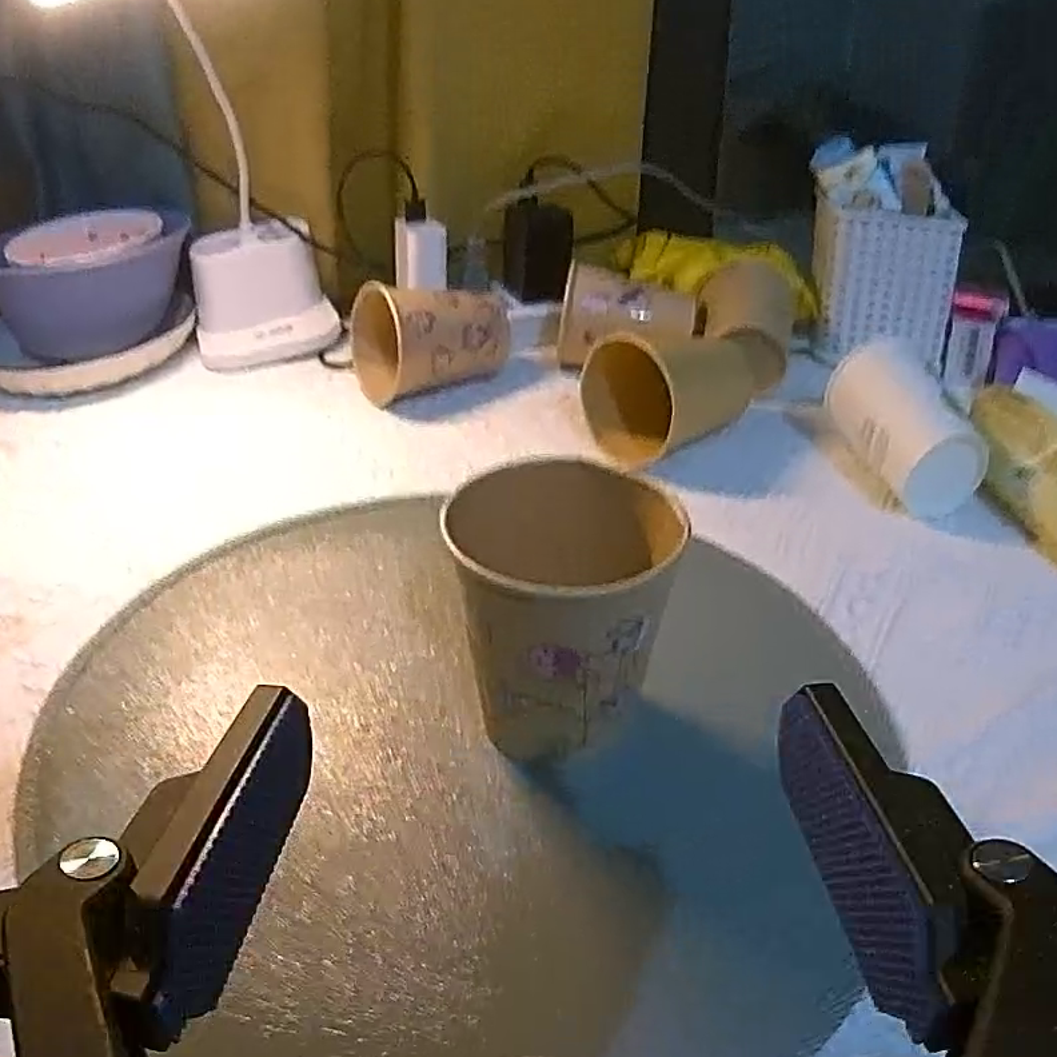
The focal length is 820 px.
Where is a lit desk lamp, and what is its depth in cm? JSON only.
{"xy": [255, 270], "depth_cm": 54.1}
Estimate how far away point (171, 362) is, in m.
0.534
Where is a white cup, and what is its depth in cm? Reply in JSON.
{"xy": [901, 433], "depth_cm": 38.6}
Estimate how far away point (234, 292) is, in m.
0.541
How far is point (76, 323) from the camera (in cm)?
47.3
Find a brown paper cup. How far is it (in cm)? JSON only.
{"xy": [562, 621], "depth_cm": 21.7}
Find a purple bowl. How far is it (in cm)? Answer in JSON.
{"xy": [82, 278], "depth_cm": 45.3}
